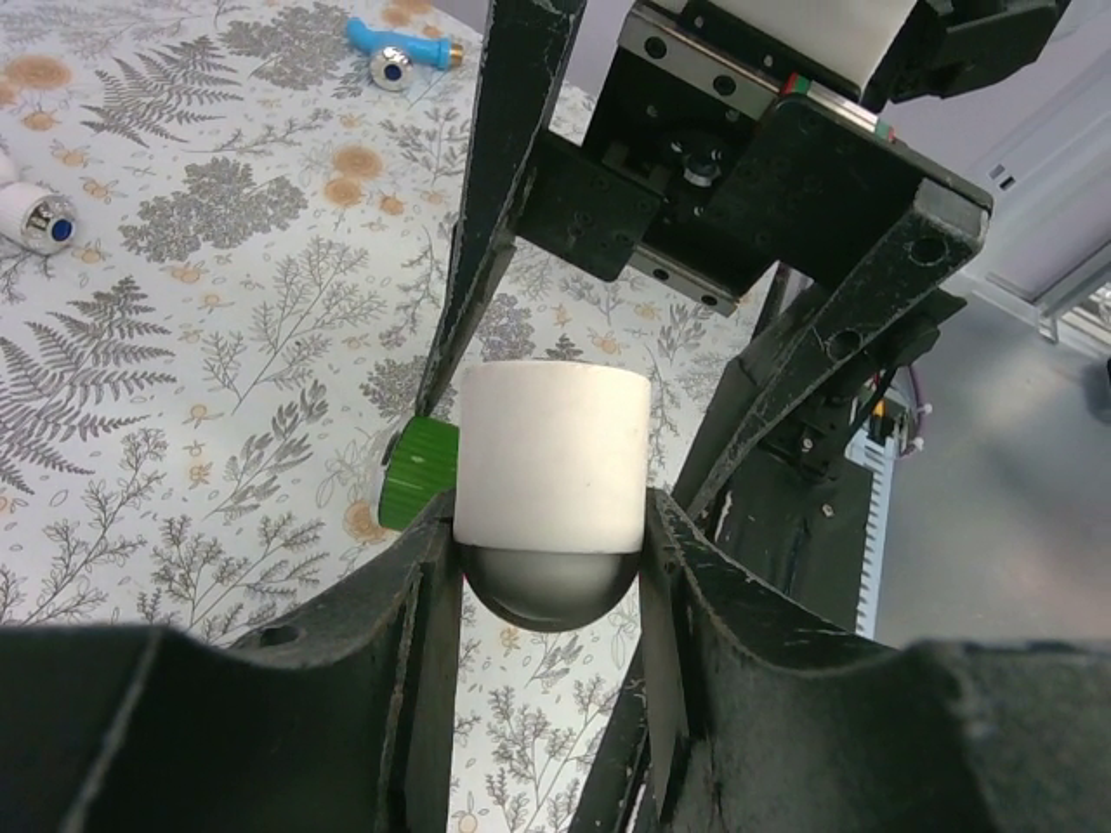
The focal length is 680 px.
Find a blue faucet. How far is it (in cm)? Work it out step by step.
Position in the image: (441, 52)
Edges: (348, 32), (460, 57)
Size in pixels = sqrt((460 - 348)^2 + (57 - 32)^2) = 115 px
Actual size: about 10.6 cm
Distance = focal length * actual size / size in pixels = 680 * 10.6 / 115 = 62.7 cm
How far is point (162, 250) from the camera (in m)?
0.460
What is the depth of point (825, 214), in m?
0.186
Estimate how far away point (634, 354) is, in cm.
54.1
